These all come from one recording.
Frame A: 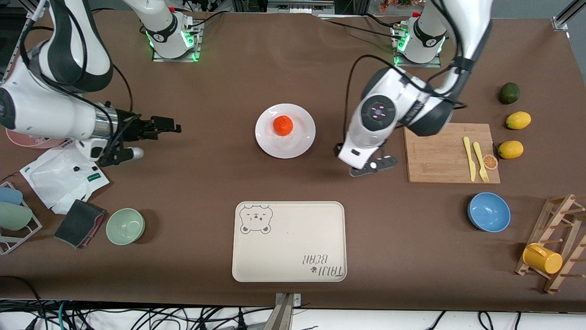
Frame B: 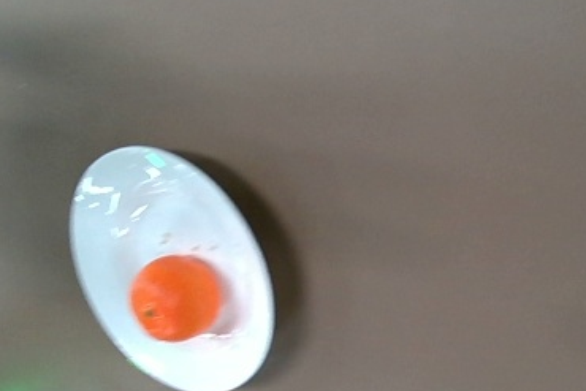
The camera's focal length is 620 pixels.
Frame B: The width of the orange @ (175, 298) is 8 cm.
